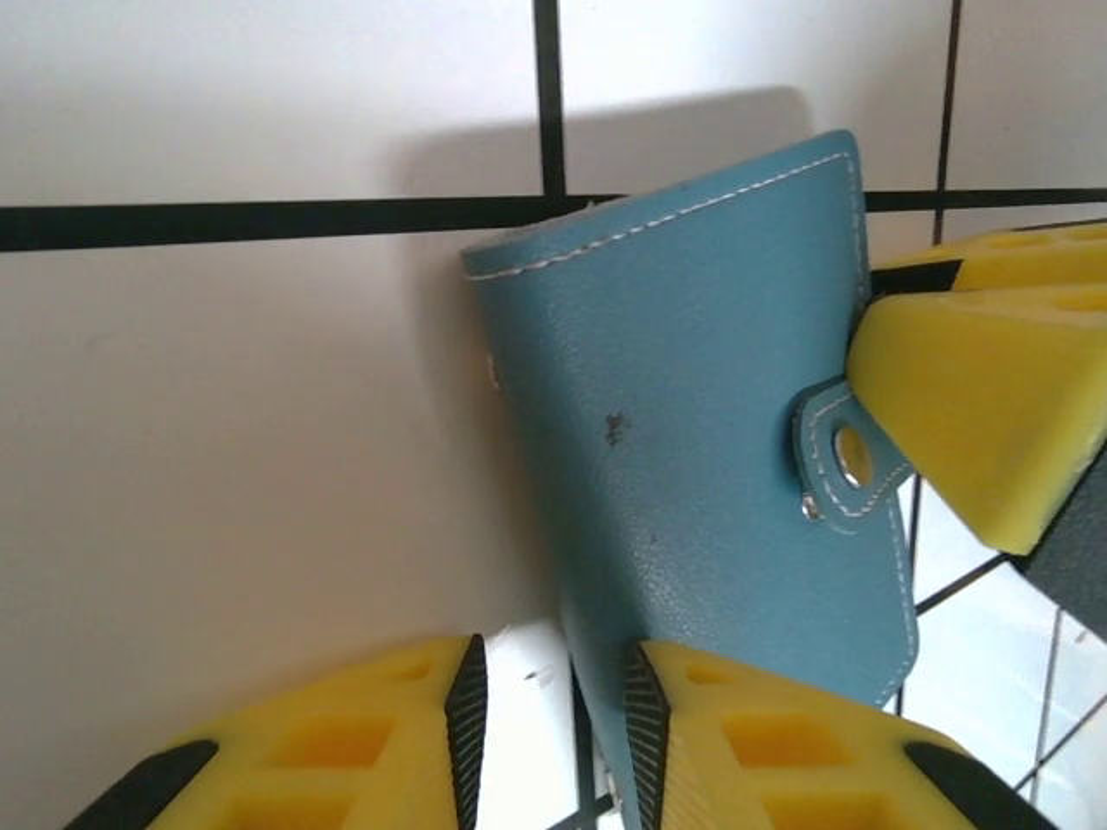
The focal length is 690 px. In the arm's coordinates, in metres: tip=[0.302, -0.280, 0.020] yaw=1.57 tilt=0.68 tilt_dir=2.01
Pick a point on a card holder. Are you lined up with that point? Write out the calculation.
Card holder: at (692, 433)
Spot straight below the gripper: (516, 635)
Offset right in the picture ≈ 0.019 m
Offset up in the picture ≈ 0.031 m
Picture right, in the arm's axes = (cos(yaw), sin(yaw)) = (cos(1.57), sin(1.57)) = (0.001, 1.000)
Picture up, in the arm's axes = (-sin(yaw), cos(yaw)) = (-1.000, 0.001)
Move = offset right * picture right + offset up * picture up = 0.019 * (0.001, 1.000) + 0.031 * (-1.000, 0.001) = (-0.031, 0.019) m
Goal = tip + move = (0.302, -0.280) + (-0.031, 0.019) = (0.271, -0.261) m
Length of the move = sqrt((-0.031)^2 + 0.019^2) = 0.036 m
Lined up (within 0.02 m)? 0.036 >= 0.02, so no
